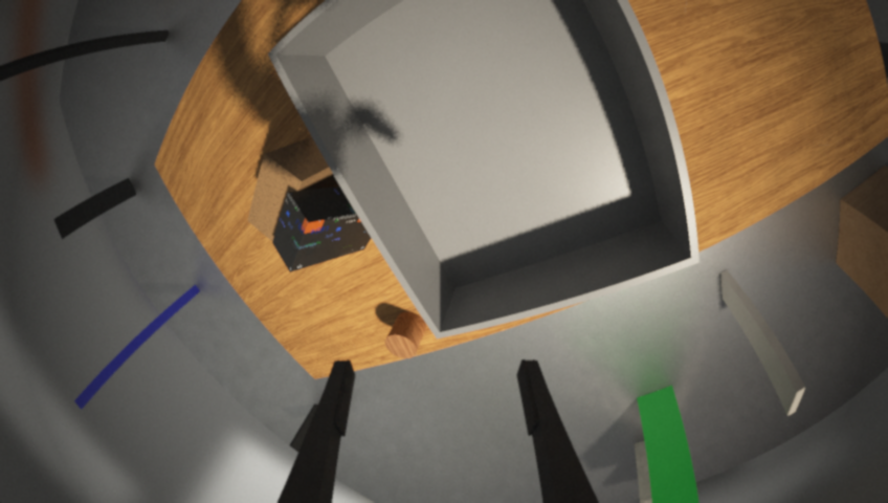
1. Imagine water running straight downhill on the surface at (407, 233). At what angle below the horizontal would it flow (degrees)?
90 deg
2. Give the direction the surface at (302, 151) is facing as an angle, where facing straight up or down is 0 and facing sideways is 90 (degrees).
90 deg
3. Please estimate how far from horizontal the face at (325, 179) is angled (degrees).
90 deg
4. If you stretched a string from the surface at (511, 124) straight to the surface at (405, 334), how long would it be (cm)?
26.1 centimetres
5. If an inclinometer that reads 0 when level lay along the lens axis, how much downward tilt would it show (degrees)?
58 deg
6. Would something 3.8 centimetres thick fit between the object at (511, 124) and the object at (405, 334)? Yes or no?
yes
